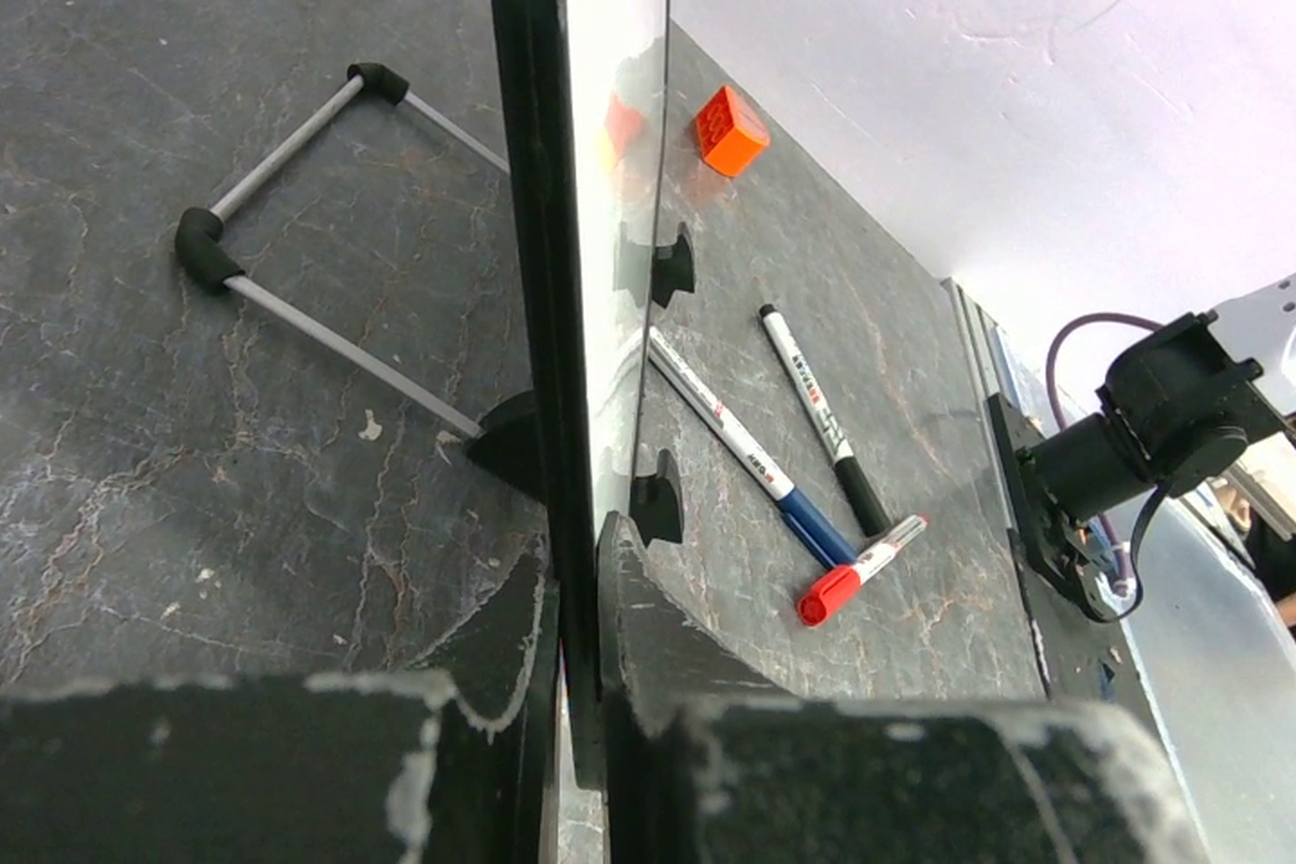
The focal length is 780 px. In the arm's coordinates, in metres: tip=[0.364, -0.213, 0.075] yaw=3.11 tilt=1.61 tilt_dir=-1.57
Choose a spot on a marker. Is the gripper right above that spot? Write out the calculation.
Marker: pixel (868, 508)
Spot straight below the gripper: (427, 668)
Error right in the picture ≈ 0.215 m
Error up in the picture ≈ 0.142 m
Picture right, in the arm's axes = (cos(yaw), sin(yaw)) = (cos(3.11), sin(3.11)) = (-1.000, 0.032)
Picture up, in the arm's axes = (-sin(yaw), cos(yaw)) = (-0.032, -1.000)
Move = error right · picture right + error up · picture up = 0.215 · (-1.000, 0.032) + 0.142 · (-0.032, -1.000) = (-0.220, -0.135) m
New position = tip + move = (0.364, -0.213) + (-0.220, -0.135) = (0.144, -0.348) m
Distance to move = √((-0.220)² + (-0.135)²) = 0.258 m
Lined up (within 0.02 m)? 0.258 ≥ 0.02, so no
